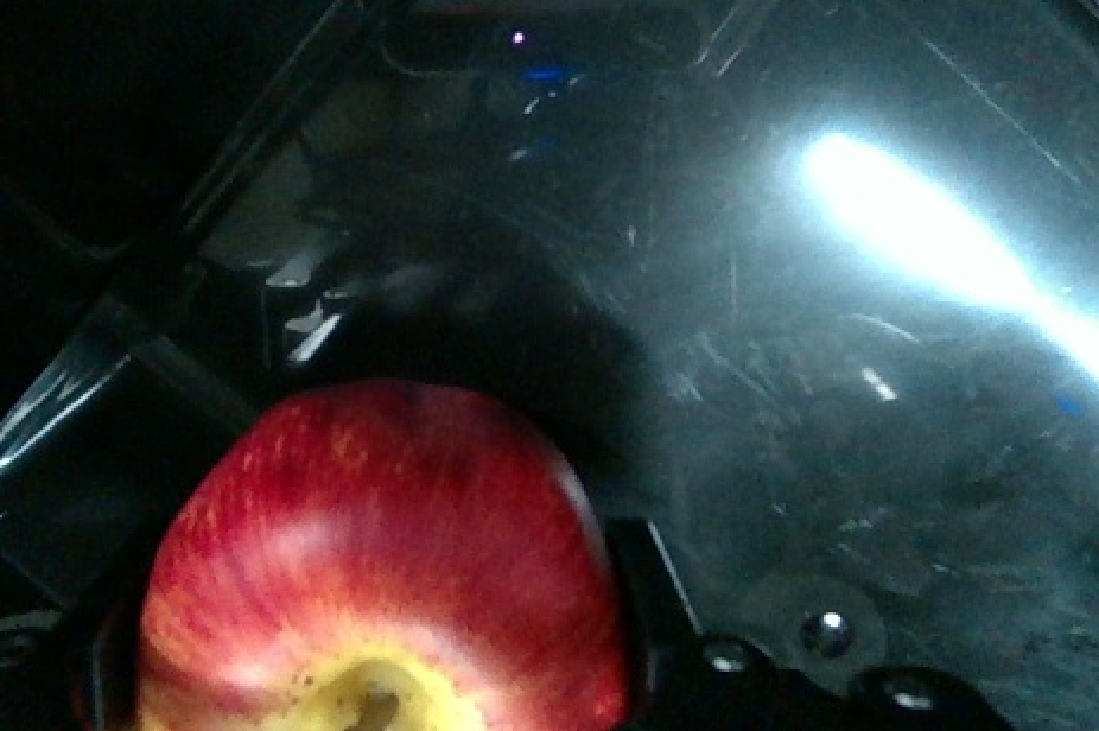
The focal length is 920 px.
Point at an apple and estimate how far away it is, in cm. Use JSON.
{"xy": [383, 625], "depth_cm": 11.5}
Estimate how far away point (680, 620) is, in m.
0.124
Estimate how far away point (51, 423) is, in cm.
18.7
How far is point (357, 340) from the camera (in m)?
0.176
